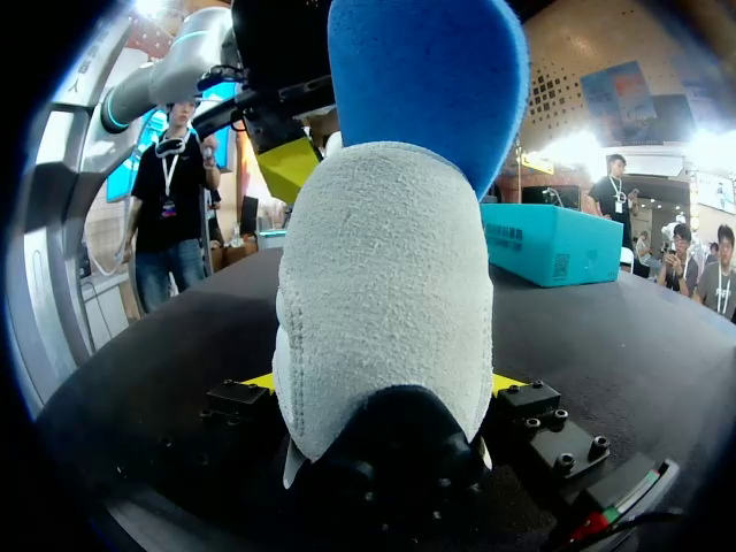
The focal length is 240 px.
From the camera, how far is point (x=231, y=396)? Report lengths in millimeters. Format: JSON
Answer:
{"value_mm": 65}
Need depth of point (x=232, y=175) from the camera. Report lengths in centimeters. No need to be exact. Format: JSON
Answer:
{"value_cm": 344}
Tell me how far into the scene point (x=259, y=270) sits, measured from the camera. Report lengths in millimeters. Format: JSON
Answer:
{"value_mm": 478}
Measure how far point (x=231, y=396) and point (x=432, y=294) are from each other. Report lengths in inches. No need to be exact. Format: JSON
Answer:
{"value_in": 3}
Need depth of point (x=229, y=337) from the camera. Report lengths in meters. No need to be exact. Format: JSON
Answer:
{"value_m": 0.21}
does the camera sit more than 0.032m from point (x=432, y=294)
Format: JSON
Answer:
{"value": true}
